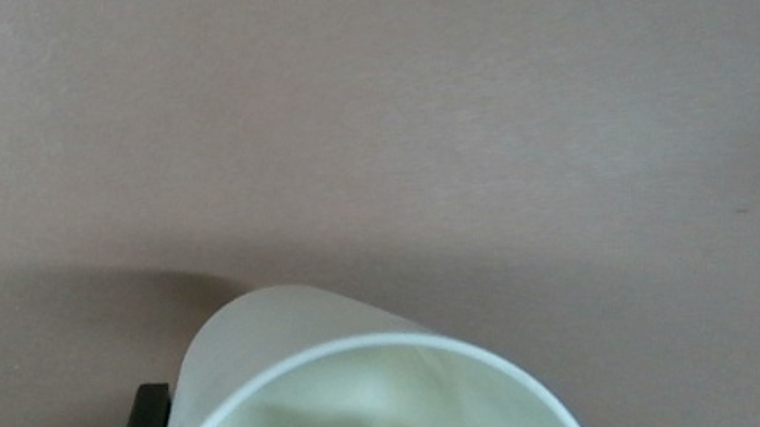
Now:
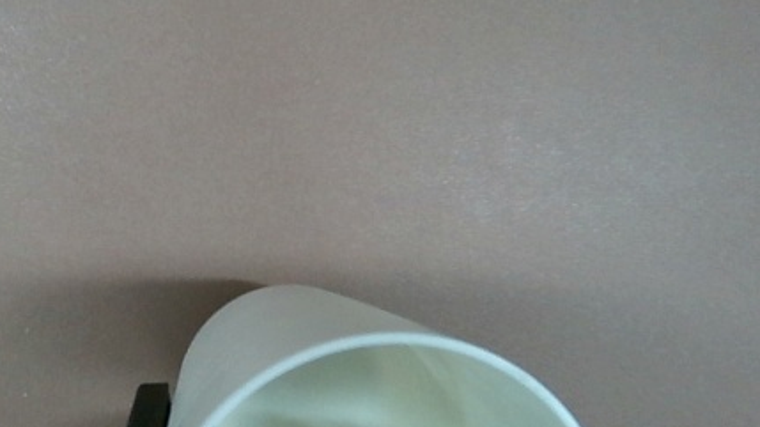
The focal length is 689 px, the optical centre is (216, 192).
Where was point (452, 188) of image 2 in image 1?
[414, 173]
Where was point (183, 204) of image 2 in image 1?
[161, 190]
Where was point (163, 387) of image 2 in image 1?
on the gripper
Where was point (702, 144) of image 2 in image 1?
[651, 130]
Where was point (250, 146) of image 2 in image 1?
[224, 135]
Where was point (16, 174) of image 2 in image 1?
[5, 163]
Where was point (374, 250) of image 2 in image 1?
[341, 232]
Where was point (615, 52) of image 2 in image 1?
[570, 43]
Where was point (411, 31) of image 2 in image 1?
[376, 25]
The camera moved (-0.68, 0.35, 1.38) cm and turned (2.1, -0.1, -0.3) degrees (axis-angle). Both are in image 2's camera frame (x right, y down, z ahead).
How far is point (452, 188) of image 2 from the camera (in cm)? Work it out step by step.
In image 1: (414, 173)
Lens distortion: small
With the camera's turn undone = (414, 173) rotated by (-2.1, 0.1, 0.3) degrees = (415, 199)
Shift in x = 415 - 452 = -37 px
Pixels from centre = 415 - 216 = 199 px
Depth = (focal length × move right - pixels from centre × move ahead) / shift = (689 × (-0.68) - 199 × 1.38) / (-37) = (-468.52 - 274.62) / (-37) = -743.14 / (-37) = 20.1 cm
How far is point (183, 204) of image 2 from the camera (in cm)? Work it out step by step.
In image 1: (161, 190)
Lens distortion: small
With the camera's turn undone = (161, 190) rotated by (-2.1, 0.1, 0.3) degrees = (162, 215)
Shift in x = 162 - 183 = -21 px
Pixels from centre = 162 - 216 = -54 px
Depth = (focal length × move right - pixels from centre × move ahead) / shift = (689 × (-0.68) - (-54) × 1.38) / (-21) = (-468.52 - (-74.52)) / (-21) = -394 / (-21) = 18.8 cm
